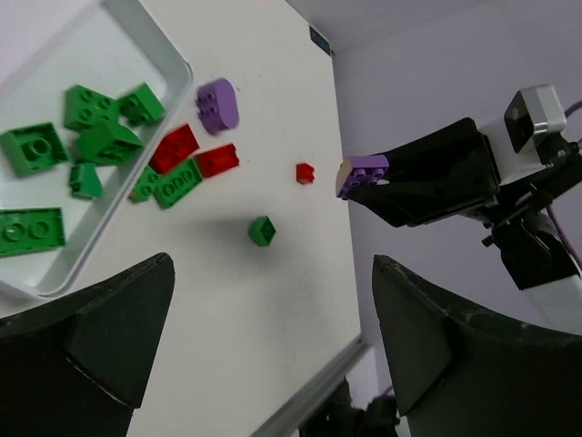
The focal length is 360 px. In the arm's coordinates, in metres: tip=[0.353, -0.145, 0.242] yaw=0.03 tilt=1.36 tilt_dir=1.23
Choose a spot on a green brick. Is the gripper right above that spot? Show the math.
Green brick: at (33, 147)
Where the gripper would land: (22, 283)
Offset right in the image ~ -0.019 m (measured parallel to the ground, though from here the point appears right of the landing spot)
Offset up in the image ~ 0.095 m
Image right, in the arm's axes = (cos(yaw), sin(yaw)) = (cos(0.03), sin(0.03)) = (1.000, 0.030)
Image up, in the arm's axes = (-sin(yaw), cos(yaw)) = (-0.030, 1.000)
Move = offset right * image right + offset up * image up = -0.019 * (1.000, 0.030) + 0.095 * (-0.030, 1.000) = (-0.022, 0.094) m
Goal = tip + move = (0.353, -0.145) + (-0.022, 0.094) = (0.331, -0.051) m
Length of the move = sqrt((-0.022)**2 + 0.094**2) = 0.097 m
Lined up (within 0.02 m)? 0.097 >= 0.02, so no
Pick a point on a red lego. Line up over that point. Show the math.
Red lego: at (178, 145)
Where the gripper would land: (22, 283)
Offset right in the image ~ 0.116 m
Offset up in the image ~ 0.156 m
Image right, in the arm's axes = (cos(yaw), sin(yaw)) = (cos(0.03), sin(0.03)) = (1.000, 0.030)
Image up, in the arm's axes = (-sin(yaw), cos(yaw)) = (-0.030, 1.000)
Move = offset right * image right + offset up * image up = 0.116 * (1.000, 0.030) + 0.156 * (-0.030, 1.000) = (0.111, 0.159) m
Goal = tip + move = (0.353, -0.145) + (0.111, 0.159) = (0.464, 0.014) m
Length of the move = sqrt(0.111**2 + 0.159**2) = 0.194 m
Lined up before moving (within 0.02 m)? 0.194 >= 0.02, so no
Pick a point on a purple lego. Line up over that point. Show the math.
Purple lego: at (216, 97)
Where the gripper would land: (22, 283)
Offset right in the image ~ 0.155 m
Offset up in the image ~ 0.232 m
Image right, in the arm's axes = (cos(yaw), sin(yaw)) = (cos(0.03), sin(0.03)) = (1.000, 0.030)
Image up, in the arm's axes = (-sin(yaw), cos(yaw)) = (-0.030, 1.000)
Move = offset right * image right + offset up * image up = 0.155 * (1.000, 0.030) + 0.232 * (-0.030, 1.000) = (0.148, 0.237) m
Goal = tip + move = (0.353, -0.145) + (0.148, 0.237) = (0.501, 0.092) m
Length of the move = sqrt(0.148**2 + 0.237**2) = 0.279 m
Lined up before moving (within 0.02 m)? 0.279 >= 0.02, so no
